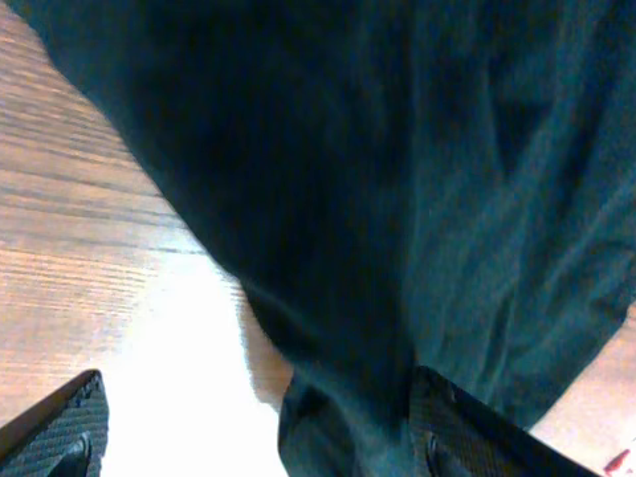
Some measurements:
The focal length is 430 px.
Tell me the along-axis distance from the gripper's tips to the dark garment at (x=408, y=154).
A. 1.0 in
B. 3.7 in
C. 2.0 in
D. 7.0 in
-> B.
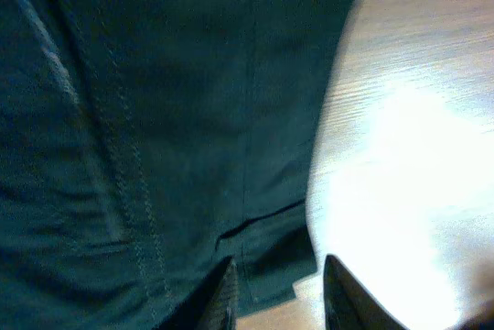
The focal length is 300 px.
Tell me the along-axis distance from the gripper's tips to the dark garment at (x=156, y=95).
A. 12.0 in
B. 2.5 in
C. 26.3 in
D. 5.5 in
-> B.
